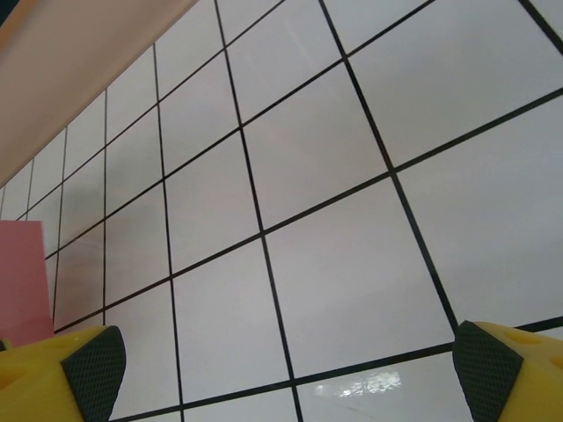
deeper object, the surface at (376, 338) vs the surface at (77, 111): the surface at (77, 111)
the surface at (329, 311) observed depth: 209 millimetres
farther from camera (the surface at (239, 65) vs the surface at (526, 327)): the surface at (239, 65)
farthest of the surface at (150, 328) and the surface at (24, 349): the surface at (150, 328)
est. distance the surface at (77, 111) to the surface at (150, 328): 376 millimetres
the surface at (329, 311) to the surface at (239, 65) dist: 232 millimetres
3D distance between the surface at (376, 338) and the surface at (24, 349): 162 millimetres
